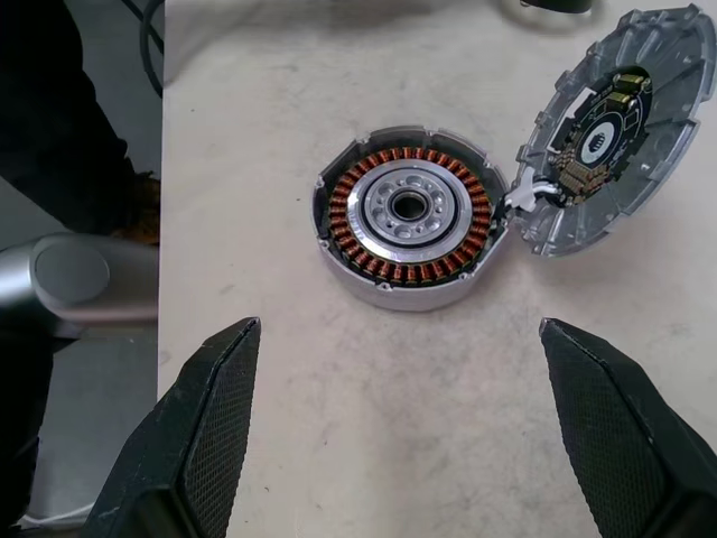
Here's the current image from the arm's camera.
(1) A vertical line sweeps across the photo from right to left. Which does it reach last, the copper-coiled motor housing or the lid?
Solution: the copper-coiled motor housing
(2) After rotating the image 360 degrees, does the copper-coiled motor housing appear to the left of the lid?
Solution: yes
